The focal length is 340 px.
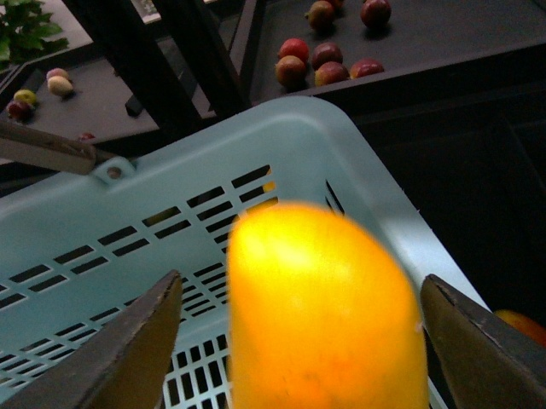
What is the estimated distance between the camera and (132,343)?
0.236 ft

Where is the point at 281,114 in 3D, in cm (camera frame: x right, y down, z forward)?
(0.4, -5.3, 19.0)

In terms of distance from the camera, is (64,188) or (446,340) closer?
(446,340)

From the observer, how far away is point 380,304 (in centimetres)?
9.0

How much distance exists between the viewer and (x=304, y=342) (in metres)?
0.086

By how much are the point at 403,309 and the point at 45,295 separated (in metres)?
0.233

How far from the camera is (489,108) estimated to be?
0.592 metres

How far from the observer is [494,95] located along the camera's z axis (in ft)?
1.932

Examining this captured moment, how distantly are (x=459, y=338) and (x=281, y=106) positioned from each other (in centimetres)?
15.1

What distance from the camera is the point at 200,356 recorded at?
32.6 cm

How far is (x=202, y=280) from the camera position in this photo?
0.887ft

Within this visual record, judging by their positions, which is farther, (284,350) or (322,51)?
(322,51)

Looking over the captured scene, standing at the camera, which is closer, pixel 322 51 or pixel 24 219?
pixel 24 219

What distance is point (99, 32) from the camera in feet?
1.919

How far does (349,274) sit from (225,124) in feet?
0.445

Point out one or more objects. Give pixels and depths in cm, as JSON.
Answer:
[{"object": "mango", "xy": [324, 315], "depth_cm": 8.8}, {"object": "basket", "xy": [212, 161], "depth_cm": 19.3}]

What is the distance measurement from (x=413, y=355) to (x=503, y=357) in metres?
0.026

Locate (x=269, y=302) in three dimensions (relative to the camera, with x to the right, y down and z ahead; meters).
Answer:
(-0.001, 0.025, 0.089)
